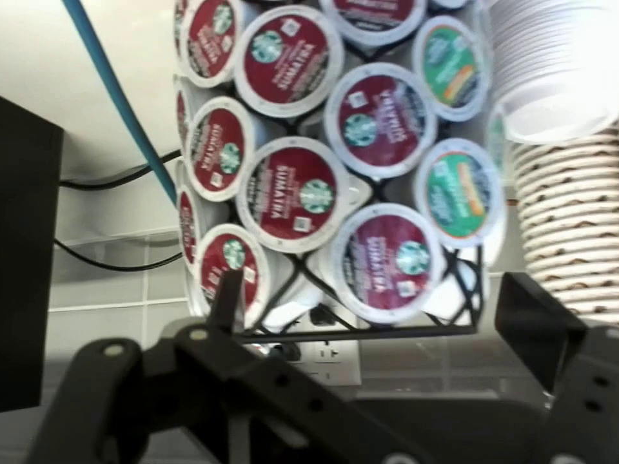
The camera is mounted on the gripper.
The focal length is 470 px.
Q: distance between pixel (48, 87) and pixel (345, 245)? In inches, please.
17.1 in.
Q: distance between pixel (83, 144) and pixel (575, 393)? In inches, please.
25.7 in.
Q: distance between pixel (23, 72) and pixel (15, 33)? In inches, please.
2.5 in.
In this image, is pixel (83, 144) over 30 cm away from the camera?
Yes.
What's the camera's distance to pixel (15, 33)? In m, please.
0.398 m.
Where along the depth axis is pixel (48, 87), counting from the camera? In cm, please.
48.4 cm.
